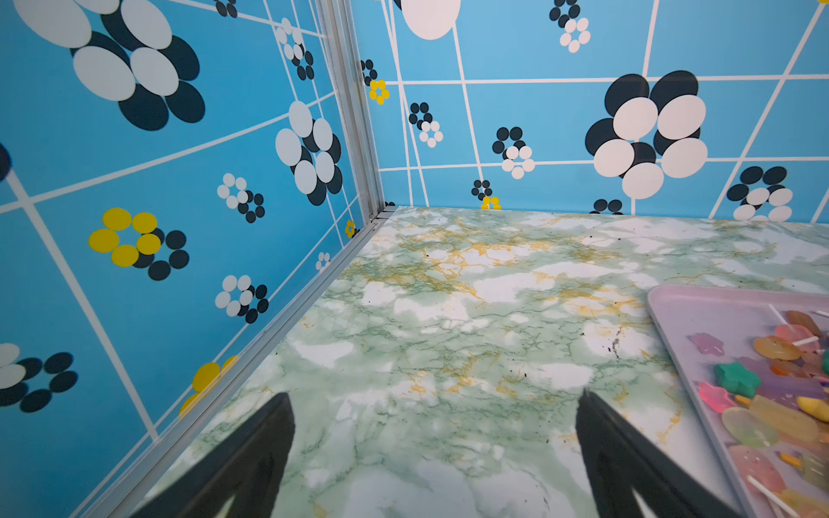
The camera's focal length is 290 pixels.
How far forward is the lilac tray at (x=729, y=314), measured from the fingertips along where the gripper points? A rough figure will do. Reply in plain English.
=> Along the gripper's pointing direction, the lilac tray at (x=729, y=314) lies ahead of the fingertips by 0.15 m.
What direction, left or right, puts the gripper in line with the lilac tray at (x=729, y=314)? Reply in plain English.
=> With respect to the fingers, the lilac tray at (x=729, y=314) is located on the right.
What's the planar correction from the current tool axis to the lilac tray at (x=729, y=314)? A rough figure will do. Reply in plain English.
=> Aligning the claw with the lilac tray at (x=729, y=314) in the gripper frame takes 0.28 m right and 0.09 m down.
